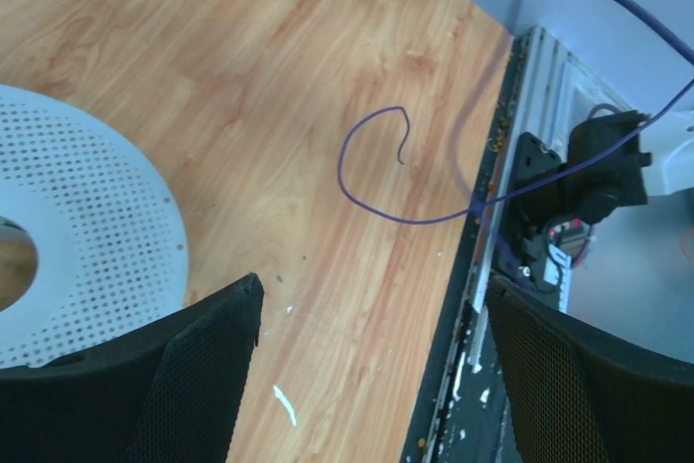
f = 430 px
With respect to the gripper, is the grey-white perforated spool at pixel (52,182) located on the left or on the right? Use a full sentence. To grasp the grey-white perforated spool at pixel (52,182), the jaws have to slide left.
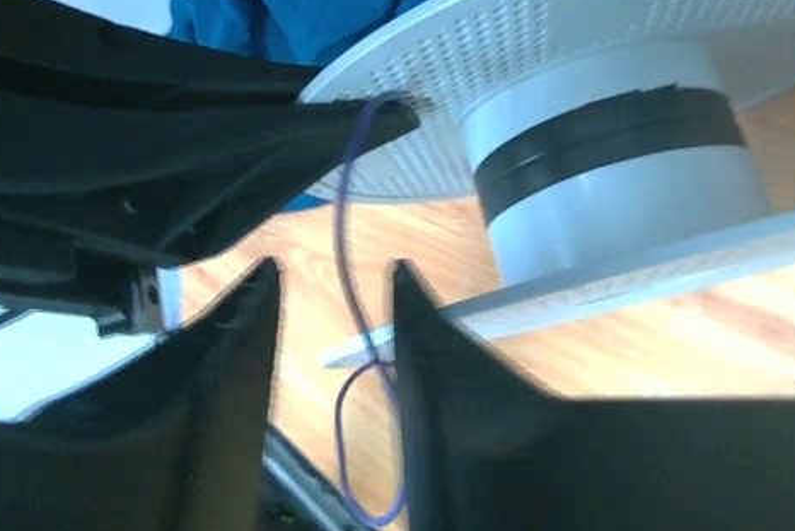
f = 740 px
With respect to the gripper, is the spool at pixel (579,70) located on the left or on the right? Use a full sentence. To grasp the spool at pixel (579,70), the jaws have to slide right.
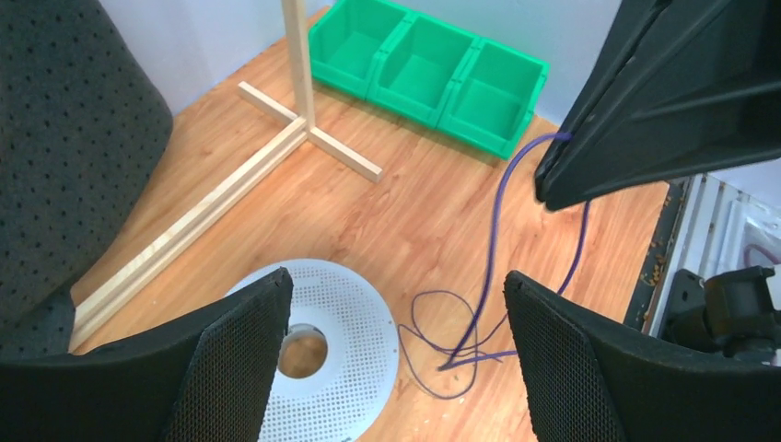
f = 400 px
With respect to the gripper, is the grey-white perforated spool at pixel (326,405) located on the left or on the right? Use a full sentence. To grasp the grey-white perforated spool at pixel (326,405), the jaws have to slide left.
